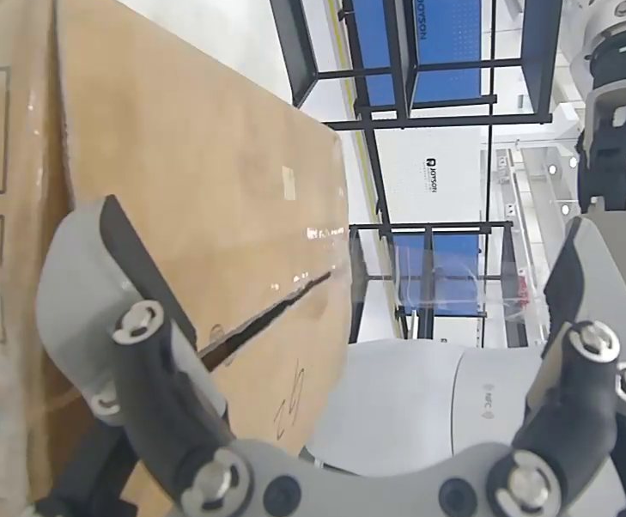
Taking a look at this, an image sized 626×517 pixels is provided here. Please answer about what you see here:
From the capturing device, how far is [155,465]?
0.072m

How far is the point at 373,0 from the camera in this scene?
2568 mm

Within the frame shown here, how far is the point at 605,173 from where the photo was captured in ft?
0.660

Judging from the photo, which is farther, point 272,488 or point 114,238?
point 114,238

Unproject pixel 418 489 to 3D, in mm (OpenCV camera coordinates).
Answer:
(15, 32, 59)

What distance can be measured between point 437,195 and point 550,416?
364.3 cm

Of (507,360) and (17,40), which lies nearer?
(17,40)

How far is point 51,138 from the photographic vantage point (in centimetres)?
10.1

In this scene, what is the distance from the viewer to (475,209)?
3.507 m

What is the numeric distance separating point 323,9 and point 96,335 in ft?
10.085

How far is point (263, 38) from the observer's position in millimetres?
589

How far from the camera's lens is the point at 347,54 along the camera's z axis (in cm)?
309.2

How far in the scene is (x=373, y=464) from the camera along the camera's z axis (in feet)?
1.594

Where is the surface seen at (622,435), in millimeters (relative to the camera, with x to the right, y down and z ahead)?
(59, 35, 74)

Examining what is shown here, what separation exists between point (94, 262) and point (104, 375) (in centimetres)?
2.2

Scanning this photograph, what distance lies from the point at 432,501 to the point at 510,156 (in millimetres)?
5238

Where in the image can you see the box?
(192, 161)
